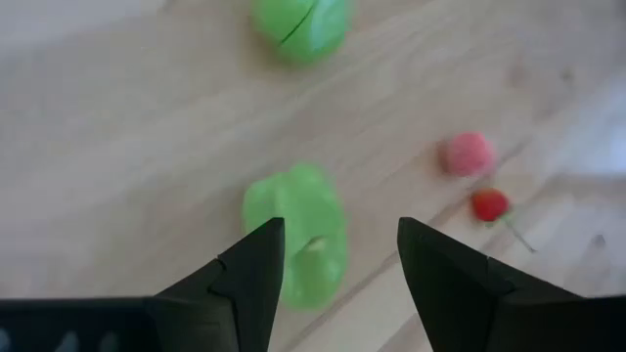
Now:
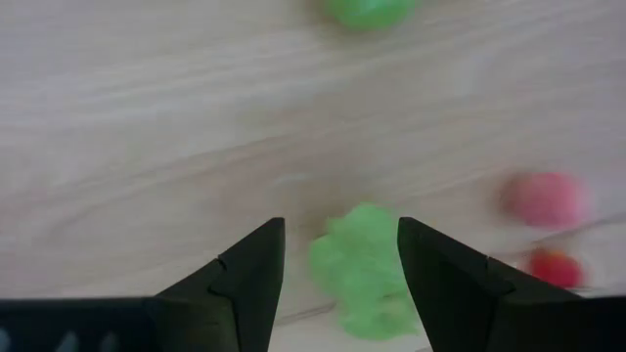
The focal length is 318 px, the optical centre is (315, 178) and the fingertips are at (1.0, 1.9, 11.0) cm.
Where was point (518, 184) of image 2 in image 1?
[446, 148]
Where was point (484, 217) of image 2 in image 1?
[431, 182]
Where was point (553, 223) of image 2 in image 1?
[476, 170]
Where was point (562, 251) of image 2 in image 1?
[489, 188]
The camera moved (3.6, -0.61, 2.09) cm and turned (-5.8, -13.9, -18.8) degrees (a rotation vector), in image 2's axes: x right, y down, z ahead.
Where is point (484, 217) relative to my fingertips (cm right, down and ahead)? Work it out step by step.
Same point in image 1: (431, 182)
Lens distortion: small
Corrected for the turn = (431, 182) rotated by (5.8, 13.9, 18.8) degrees = (524, 204)
Shift in x = 524 - 484 = 40 px
Pixels from centre = 524 - 315 = 209 px
Depth = (focal length × move right - pixels from centre × move ahead) / shift = (318 × 3.6 - 209 × 2.09) / 40 = (1144.8 - 436.81) / 40 = 707.99 / 40 = 17.7 cm
Right of the camera ≈ 9.6 cm
Down from the camera ≈ 2.2 cm
From the fingertips = (right, down, depth) - fingertips = (9.6, 2.2, 17.7) - (1.0, 1.9, 11.0) = (8.6, 0.3, 6.7) cm
If I closed now, would that point be between the fingertips? no
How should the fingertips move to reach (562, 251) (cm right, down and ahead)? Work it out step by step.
Same point in image 1: (489, 188)
Lens distortion: small, but the shift is too small to rely on once the turn is undone
Depth by eye ≈ 19.6 cm
Right of the camera ≈ 15.5 cm
Down from the camera ≈ 4.6 cm
From the fingertips = (right, down, depth) - fingertips = (15.5, 4.6, 19.6) - (1.0, 1.9, 11.0) = (14.5, 2.7, 8.6) cm
If I closed now, would that point be between the fingertips? no
